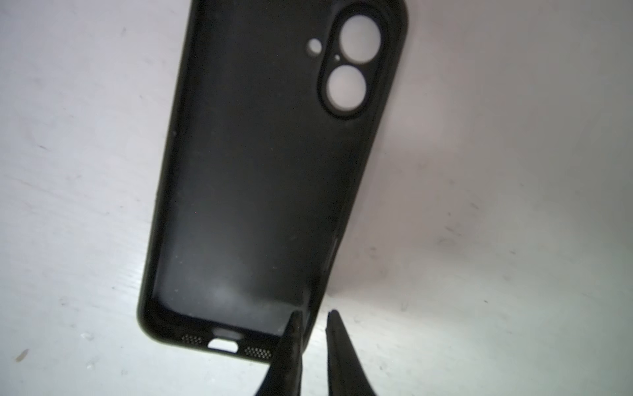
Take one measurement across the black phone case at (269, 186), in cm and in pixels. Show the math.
True span: about 8.2 cm
Opposite edges: (162, 167), (354, 202)
Span in pixels = sqrt((354 - 162)^2 + (202 - 167)^2) = 195 px
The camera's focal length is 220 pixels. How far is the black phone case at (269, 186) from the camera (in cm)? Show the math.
Distance from the camera = focal length * true span / span in pixels = 220 * 8.2 / 195 = 9.3 cm
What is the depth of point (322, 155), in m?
0.10
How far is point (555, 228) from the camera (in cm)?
11.3
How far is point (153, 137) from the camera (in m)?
0.09
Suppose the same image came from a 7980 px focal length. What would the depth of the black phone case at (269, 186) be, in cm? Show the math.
Distance from the camera = focal length * true span / span in pixels = 7980 * 8.2 / 195 = 335.6 cm
